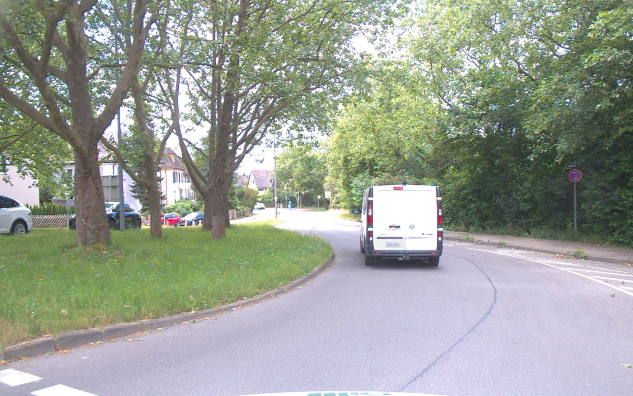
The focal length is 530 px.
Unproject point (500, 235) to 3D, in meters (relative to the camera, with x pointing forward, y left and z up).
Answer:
(22.45, -7.56, -1.62)

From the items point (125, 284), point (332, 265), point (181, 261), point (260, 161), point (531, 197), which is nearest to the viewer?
point (125, 284)

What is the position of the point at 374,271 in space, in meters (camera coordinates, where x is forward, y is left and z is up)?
(12.07, -1.19, -1.65)

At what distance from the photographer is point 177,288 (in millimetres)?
7455

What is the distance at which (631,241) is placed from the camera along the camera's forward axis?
1706cm

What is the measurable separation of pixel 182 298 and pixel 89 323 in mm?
1492

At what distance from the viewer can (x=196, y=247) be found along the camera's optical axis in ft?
49.7

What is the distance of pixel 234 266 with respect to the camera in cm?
1126

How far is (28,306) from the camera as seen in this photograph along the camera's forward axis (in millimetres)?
5863

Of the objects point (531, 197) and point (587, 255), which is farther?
point (531, 197)

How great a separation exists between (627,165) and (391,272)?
380 inches

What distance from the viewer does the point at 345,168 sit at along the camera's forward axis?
1946 inches

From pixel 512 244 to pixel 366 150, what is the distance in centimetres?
2430

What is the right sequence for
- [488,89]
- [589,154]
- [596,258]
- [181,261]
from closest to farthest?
[181,261] < [596,258] < [589,154] < [488,89]

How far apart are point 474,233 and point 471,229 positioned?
1730 mm

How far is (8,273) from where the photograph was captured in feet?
27.8

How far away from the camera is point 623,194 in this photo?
1686 centimetres

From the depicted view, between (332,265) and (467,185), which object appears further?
(467,185)

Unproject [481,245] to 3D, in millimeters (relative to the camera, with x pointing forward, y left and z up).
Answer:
(19621, -5895, -1778)

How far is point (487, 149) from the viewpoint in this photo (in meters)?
22.9

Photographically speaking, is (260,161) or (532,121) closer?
(532,121)

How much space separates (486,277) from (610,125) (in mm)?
8647

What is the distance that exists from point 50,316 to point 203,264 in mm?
5428
